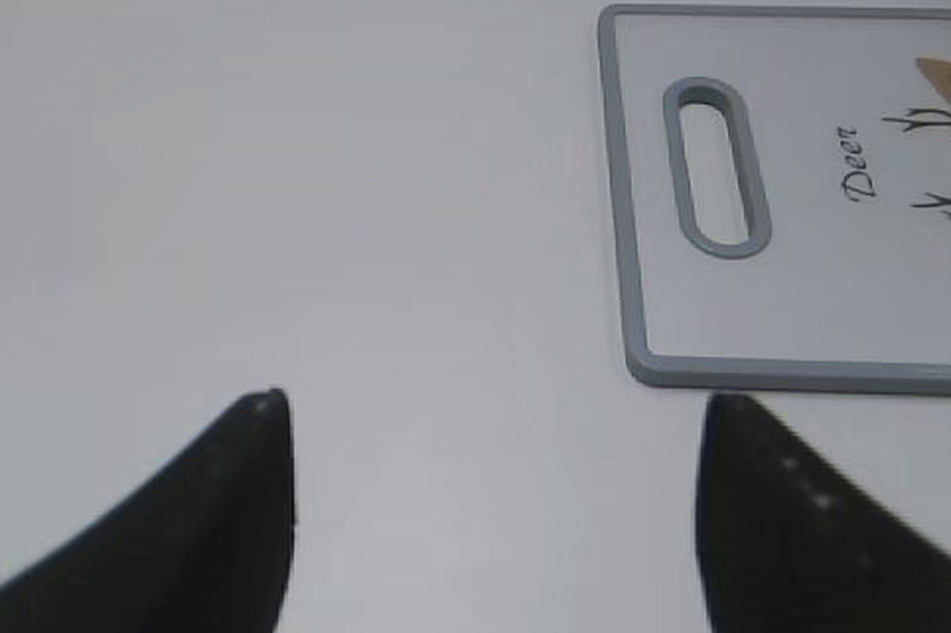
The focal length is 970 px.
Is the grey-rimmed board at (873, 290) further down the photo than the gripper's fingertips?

no

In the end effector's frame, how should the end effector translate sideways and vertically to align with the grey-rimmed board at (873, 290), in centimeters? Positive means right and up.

16.0, -10.1

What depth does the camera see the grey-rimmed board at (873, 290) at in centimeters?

40.2

